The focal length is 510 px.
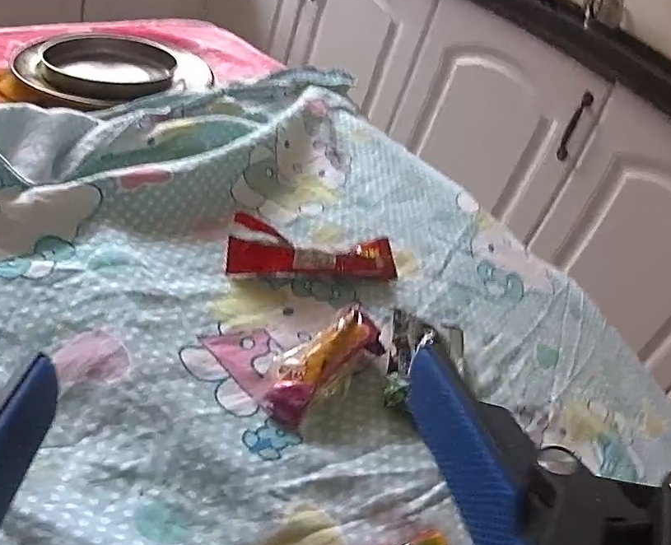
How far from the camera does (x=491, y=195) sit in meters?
0.956

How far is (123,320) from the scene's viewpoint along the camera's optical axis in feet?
0.740

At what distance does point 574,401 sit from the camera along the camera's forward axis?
31.5 centimetres

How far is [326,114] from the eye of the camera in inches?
18.12

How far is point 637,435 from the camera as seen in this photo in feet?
1.020

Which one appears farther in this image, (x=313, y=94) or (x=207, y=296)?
(x=313, y=94)

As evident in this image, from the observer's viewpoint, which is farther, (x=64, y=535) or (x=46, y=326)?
(x=46, y=326)

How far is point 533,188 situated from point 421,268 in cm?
62.9

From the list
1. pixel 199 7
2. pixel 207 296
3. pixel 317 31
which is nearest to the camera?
pixel 207 296

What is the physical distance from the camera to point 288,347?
26.4 centimetres

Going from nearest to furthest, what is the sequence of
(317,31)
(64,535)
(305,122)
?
(64,535), (305,122), (317,31)

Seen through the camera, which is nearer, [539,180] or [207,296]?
[207,296]

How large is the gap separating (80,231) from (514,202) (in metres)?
0.829

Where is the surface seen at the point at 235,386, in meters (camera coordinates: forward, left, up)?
(0.232, 0.045, -0.054)

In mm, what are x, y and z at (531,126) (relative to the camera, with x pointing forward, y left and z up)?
(853, -367, 253)

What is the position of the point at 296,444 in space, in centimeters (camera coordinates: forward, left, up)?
(22.2, 1.5, -7.8)

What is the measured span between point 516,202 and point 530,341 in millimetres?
638

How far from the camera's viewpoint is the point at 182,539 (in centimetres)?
16.9

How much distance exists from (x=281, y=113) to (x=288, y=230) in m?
0.135

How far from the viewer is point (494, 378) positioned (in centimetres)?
30.3

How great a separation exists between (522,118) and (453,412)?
0.883 meters

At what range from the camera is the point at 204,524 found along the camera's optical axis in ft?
0.582

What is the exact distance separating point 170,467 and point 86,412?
42mm
